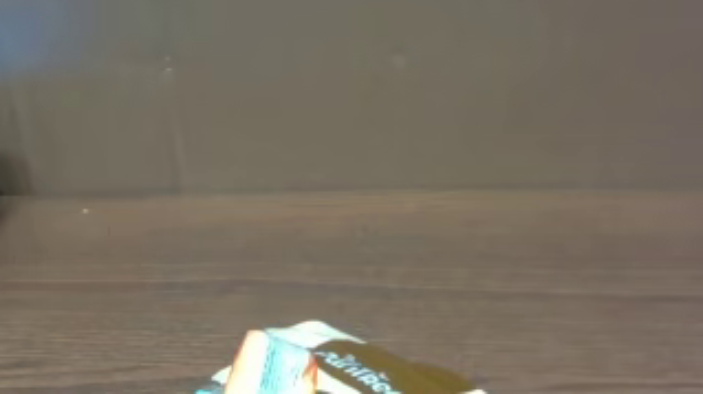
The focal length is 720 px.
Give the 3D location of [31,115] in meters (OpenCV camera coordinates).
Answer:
(-0.292, -0.076, 0.617)

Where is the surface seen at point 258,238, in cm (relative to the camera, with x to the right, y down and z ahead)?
(-7.3, 3.3, 55.4)

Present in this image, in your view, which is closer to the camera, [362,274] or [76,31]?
[362,274]

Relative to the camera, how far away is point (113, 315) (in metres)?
0.454

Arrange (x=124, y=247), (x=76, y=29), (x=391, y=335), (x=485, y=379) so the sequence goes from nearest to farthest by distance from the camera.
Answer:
(x=485, y=379) → (x=391, y=335) → (x=124, y=247) → (x=76, y=29)

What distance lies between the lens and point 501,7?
22.45 inches

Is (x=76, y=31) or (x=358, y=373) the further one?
(x=76, y=31)

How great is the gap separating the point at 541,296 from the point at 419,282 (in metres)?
0.074

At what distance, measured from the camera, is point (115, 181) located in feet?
2.105

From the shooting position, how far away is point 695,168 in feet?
2.029

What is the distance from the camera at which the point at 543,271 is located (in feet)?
1.660

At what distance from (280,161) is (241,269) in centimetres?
14.6

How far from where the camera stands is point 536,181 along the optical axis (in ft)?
2.063

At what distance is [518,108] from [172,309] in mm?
318

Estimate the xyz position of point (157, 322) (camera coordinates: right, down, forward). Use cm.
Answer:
(-12.5, 8.1, 44.6)

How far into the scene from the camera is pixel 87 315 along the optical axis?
454 mm

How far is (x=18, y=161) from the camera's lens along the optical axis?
637mm

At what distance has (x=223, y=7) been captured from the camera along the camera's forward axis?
574mm

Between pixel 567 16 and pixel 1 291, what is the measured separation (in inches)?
18.25

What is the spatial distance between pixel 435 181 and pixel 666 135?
174 millimetres

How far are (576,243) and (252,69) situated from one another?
0.280 meters

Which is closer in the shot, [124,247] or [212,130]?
[124,247]

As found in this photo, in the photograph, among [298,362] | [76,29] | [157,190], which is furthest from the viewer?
[157,190]
